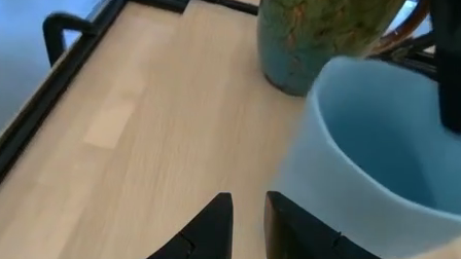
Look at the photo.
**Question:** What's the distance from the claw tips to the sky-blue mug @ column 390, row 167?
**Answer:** Close to 0.121m.

